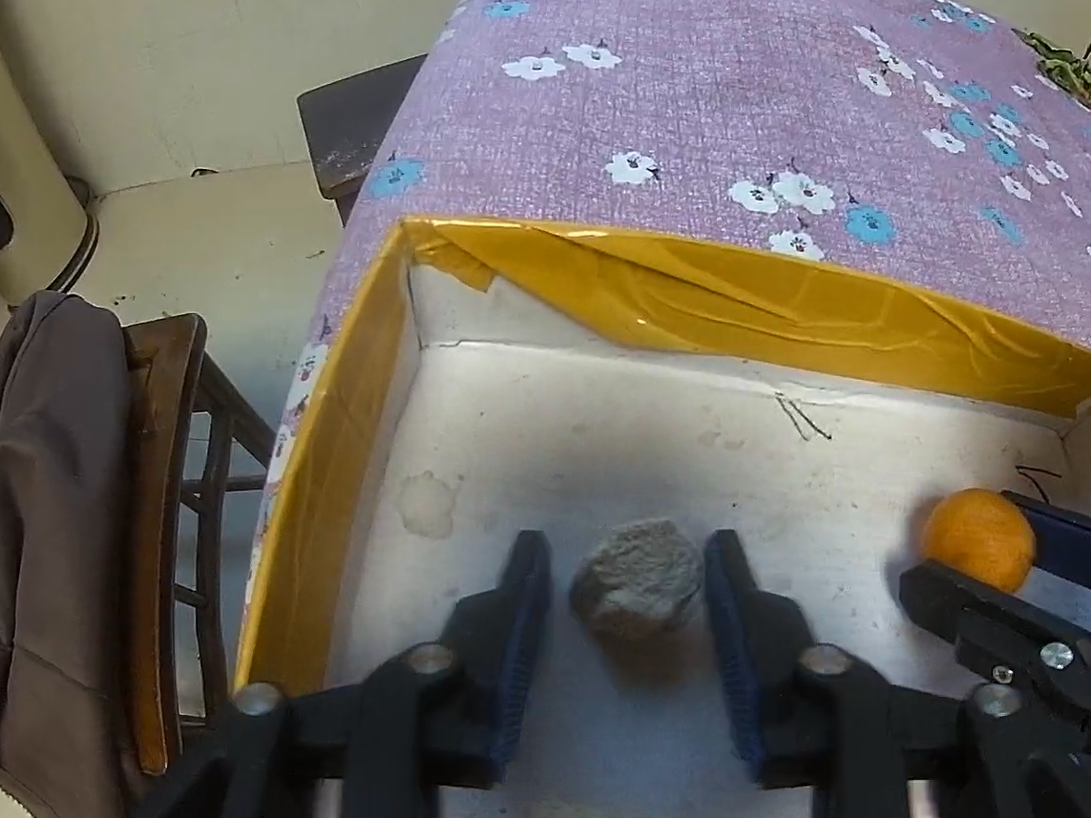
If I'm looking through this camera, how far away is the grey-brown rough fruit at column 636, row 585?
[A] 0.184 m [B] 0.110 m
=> B
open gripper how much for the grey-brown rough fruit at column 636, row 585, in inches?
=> 1.1 in.
